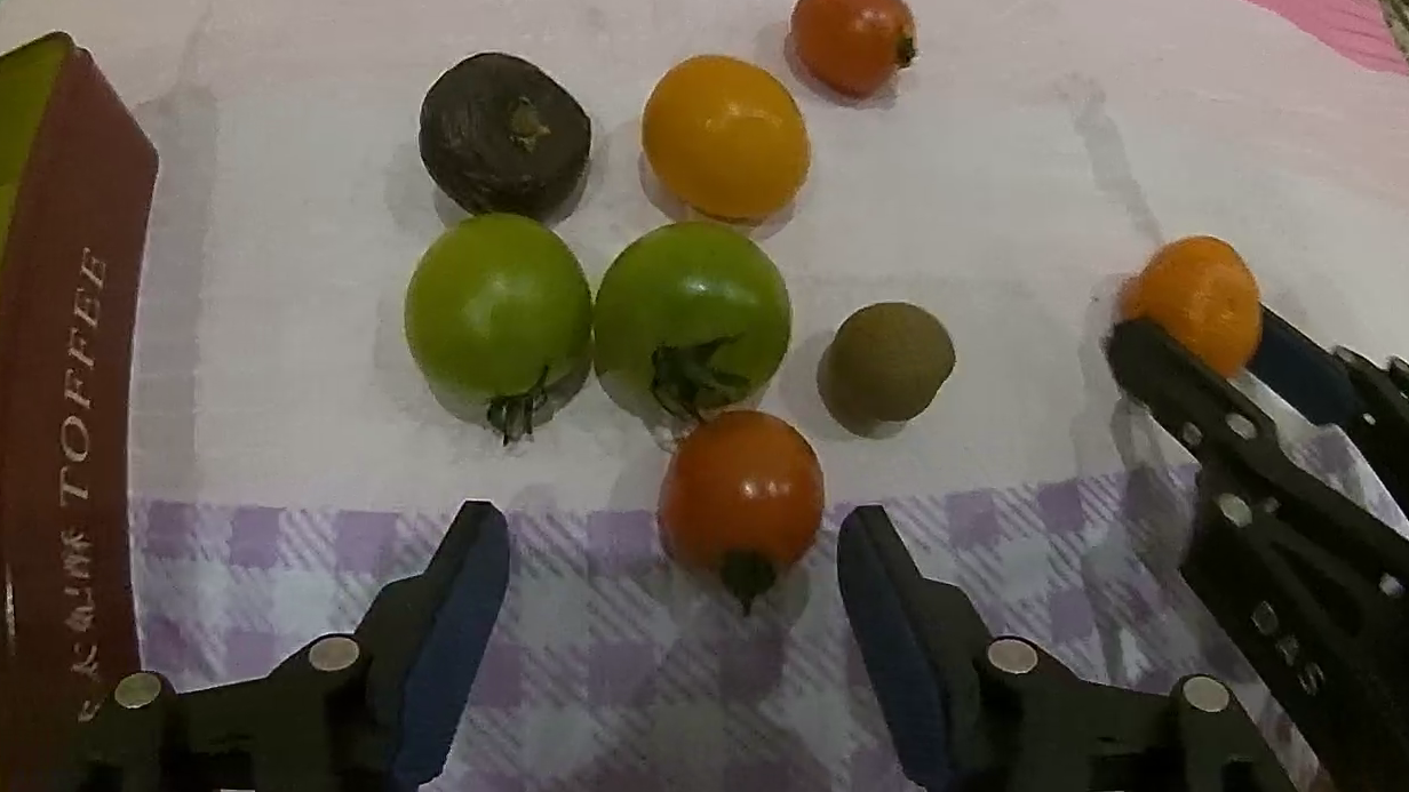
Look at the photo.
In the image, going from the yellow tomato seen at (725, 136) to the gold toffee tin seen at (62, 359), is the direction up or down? down
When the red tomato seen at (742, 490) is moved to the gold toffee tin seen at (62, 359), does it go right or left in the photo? left
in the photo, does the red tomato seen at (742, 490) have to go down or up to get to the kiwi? up
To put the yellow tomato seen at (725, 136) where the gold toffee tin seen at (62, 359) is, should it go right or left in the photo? left
